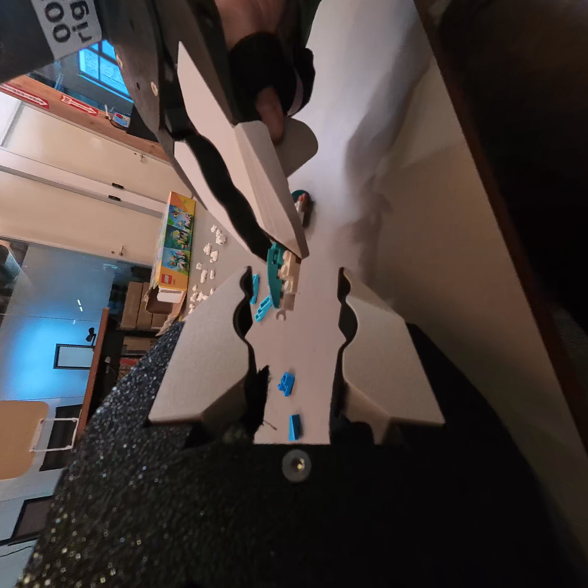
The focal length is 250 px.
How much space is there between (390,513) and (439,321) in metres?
0.089

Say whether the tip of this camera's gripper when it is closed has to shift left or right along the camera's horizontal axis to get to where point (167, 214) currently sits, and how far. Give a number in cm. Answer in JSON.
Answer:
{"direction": "left", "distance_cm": 30.7}

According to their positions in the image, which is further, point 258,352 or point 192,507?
point 258,352

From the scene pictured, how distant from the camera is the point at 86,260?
3.429m

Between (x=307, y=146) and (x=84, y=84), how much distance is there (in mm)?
6467

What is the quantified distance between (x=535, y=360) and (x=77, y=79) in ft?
21.689

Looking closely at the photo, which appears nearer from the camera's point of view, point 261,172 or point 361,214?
point 261,172

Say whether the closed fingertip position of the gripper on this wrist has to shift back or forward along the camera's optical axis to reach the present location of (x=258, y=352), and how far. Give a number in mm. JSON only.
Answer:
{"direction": "forward", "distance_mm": 92}

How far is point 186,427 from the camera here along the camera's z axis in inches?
2.37

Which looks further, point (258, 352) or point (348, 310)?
point (258, 352)

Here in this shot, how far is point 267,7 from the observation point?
0.122 metres

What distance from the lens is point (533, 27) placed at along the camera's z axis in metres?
0.109

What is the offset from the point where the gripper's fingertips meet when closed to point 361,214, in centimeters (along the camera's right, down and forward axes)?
(4.4, -3.7, 1.0)

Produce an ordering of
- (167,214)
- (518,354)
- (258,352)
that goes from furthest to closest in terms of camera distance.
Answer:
(167,214) > (258,352) > (518,354)

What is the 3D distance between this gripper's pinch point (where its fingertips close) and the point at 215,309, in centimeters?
6.6

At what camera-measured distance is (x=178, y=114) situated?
0.141m

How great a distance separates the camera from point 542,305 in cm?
9.0

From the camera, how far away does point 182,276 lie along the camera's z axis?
562 millimetres

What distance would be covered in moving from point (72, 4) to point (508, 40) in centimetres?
20.7

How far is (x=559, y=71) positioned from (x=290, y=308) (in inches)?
5.88

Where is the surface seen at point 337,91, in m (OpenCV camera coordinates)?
(0.037, -0.169, 0.206)

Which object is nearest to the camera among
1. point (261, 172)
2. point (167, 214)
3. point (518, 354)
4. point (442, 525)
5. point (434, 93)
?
point (442, 525)

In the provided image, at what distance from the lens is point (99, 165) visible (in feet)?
12.763

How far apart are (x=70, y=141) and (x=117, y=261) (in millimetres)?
1974

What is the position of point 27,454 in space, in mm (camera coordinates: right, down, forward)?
(-1257, 758, 1164)

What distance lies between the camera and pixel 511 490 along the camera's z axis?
0.050 metres

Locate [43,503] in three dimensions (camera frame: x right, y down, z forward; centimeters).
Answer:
(-180.8, 151.2, 177.7)
